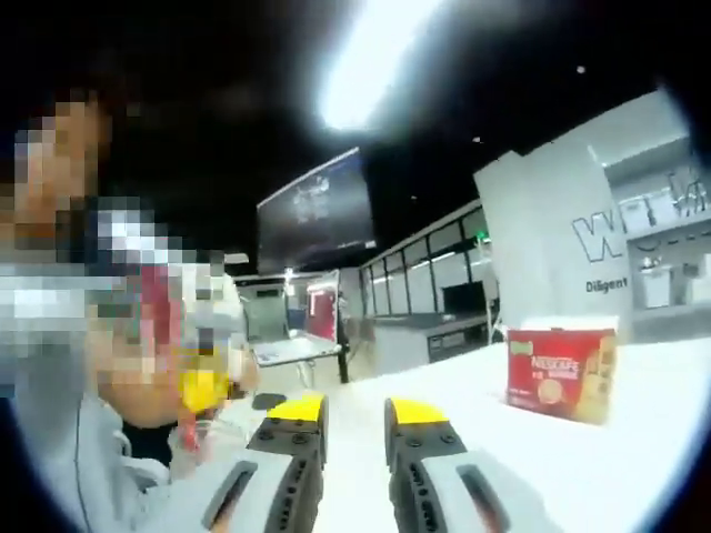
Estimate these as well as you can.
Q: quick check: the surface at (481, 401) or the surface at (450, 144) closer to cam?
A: Going with the surface at (481, 401).
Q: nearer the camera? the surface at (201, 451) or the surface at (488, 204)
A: The surface at (201, 451).
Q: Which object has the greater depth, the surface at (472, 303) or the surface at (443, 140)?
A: The surface at (472, 303) is the more distant one.
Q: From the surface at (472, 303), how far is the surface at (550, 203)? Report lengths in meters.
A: approx 1.71 m
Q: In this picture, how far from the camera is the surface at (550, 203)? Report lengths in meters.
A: Roughly 1.76 m from the viewpoint.
